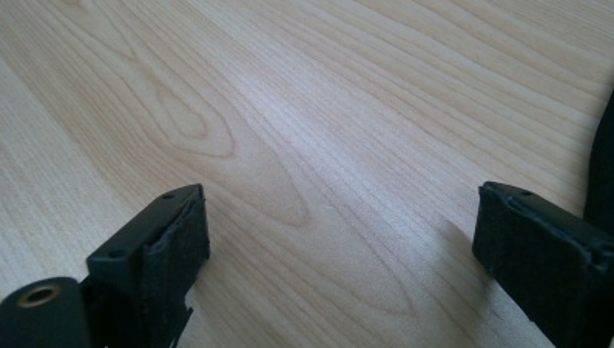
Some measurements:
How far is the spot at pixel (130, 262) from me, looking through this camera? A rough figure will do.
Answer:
5 centimetres
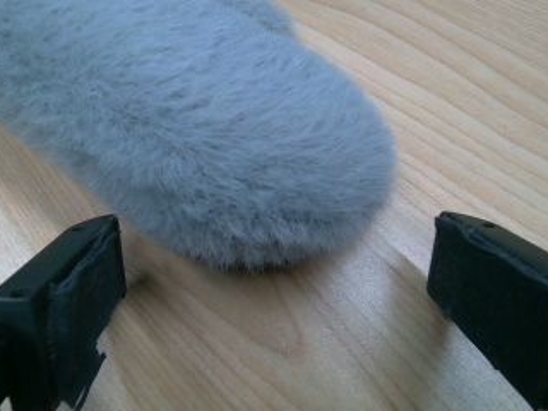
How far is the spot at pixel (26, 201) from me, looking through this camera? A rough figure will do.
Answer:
11 centimetres
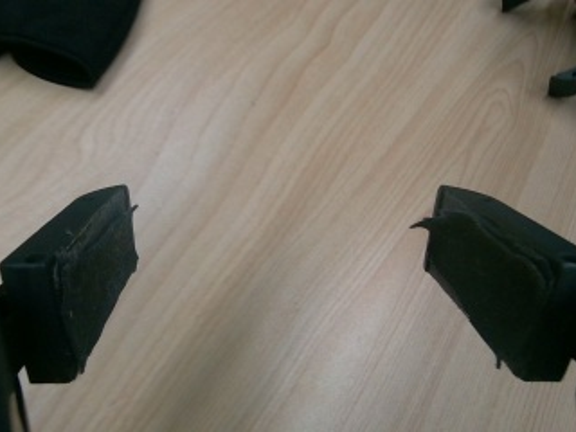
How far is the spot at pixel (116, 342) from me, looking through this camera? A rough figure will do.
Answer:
15 centimetres
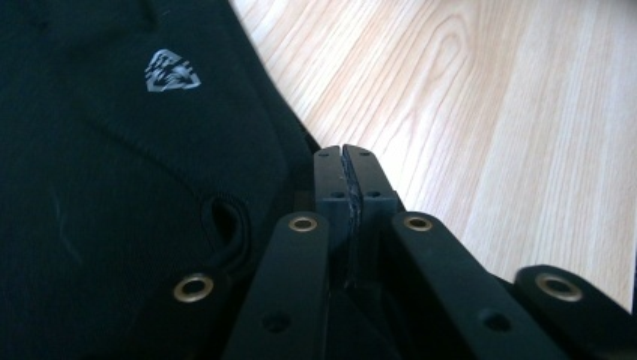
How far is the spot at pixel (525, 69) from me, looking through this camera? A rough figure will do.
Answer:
17 centimetres
